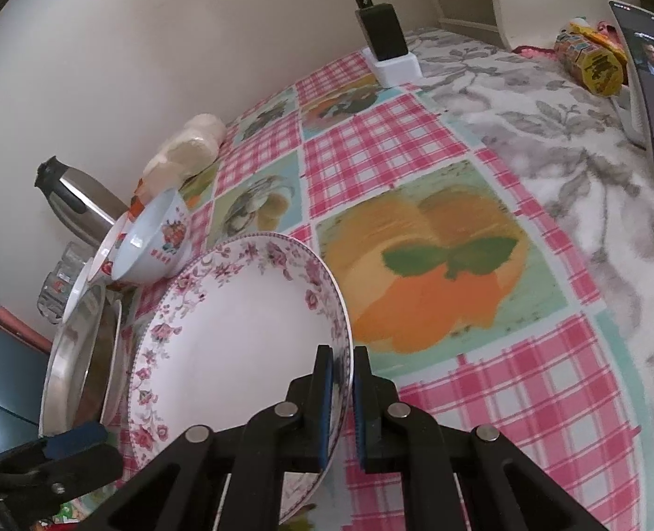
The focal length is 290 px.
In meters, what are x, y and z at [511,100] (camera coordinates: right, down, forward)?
(0.153, -0.142, 0.175)

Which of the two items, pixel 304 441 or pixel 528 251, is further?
pixel 528 251

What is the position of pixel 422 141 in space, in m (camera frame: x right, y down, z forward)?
(0.071, -0.094, 0.195)

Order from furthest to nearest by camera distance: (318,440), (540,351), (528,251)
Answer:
(528,251) → (540,351) → (318,440)

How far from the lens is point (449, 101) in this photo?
21.0 centimetres

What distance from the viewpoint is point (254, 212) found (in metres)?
0.252

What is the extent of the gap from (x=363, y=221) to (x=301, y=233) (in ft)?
0.155

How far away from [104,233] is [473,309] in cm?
66.8

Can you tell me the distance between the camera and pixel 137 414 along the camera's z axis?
5.97 inches

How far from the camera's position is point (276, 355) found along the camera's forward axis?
0.148 meters

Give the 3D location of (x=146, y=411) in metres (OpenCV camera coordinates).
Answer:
(-0.132, 0.103, 0.158)

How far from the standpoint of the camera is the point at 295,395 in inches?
3.49

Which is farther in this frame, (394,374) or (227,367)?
(227,367)

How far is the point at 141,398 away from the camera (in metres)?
0.162

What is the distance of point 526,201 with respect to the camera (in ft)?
0.420

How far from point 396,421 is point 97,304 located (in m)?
0.335

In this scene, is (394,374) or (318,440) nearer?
(318,440)

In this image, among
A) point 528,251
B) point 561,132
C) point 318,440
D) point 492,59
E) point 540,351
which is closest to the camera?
point 318,440

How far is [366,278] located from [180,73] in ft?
1.953

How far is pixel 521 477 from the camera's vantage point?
0.042 metres

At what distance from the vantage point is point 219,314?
191mm

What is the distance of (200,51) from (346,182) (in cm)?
50.2

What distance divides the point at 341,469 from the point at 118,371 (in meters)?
0.247
